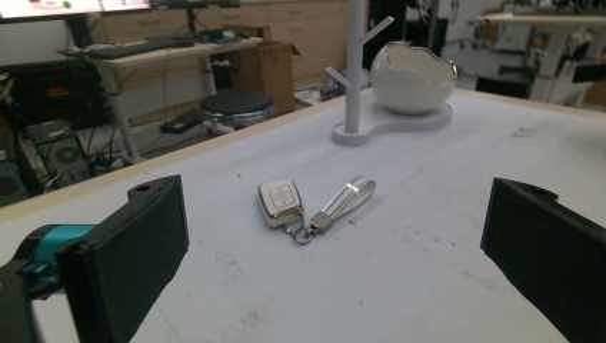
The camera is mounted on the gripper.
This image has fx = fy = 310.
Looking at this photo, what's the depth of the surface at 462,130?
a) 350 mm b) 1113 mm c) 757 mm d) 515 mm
d
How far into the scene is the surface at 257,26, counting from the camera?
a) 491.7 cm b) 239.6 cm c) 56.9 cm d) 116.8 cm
b
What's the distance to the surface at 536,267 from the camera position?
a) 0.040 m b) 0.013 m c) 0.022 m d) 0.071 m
d
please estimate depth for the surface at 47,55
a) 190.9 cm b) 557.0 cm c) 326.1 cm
a
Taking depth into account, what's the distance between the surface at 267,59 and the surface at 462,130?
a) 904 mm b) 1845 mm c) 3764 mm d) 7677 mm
b
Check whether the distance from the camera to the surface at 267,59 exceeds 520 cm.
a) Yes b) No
b
